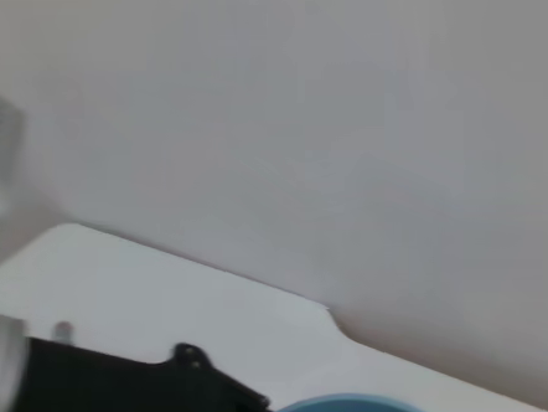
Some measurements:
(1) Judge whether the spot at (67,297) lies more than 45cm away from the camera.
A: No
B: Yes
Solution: B: Yes
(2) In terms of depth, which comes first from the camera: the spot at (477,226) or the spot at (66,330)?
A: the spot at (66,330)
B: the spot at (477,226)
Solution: B: the spot at (477,226)
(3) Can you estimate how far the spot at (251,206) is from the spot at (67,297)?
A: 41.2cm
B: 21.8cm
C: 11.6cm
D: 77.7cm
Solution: B: 21.8cm
